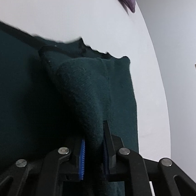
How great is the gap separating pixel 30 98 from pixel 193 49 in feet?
5.594

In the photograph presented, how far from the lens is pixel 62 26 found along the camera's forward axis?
0.759 ft

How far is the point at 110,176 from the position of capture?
68mm

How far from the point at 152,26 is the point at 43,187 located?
204.7 centimetres

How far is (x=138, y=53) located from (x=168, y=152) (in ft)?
1.731

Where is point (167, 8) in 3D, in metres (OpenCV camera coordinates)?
(1.018, -1.247, 1.509)

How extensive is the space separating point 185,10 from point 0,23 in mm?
2082

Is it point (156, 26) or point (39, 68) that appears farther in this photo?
point (156, 26)

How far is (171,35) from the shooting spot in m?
1.456

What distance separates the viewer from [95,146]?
9.9cm

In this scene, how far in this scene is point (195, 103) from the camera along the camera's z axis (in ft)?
3.905

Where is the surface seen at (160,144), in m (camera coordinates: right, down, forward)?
(0.270, 0.206, 0.541)

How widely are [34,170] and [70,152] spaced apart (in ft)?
0.082

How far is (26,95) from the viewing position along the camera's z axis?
138 millimetres

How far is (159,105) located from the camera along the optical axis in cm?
63.1

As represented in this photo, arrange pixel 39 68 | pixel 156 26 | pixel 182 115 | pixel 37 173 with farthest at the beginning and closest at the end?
pixel 156 26 > pixel 182 115 > pixel 39 68 > pixel 37 173

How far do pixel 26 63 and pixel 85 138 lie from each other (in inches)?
4.35

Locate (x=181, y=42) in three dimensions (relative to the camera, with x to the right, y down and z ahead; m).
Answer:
(1.018, -0.650, 1.361)

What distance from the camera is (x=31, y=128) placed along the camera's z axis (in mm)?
134

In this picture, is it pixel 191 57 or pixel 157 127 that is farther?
pixel 191 57

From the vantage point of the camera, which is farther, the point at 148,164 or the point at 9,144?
the point at 9,144

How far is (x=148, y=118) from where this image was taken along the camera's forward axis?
19.23 inches

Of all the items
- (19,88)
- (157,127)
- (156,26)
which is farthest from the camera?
(156,26)
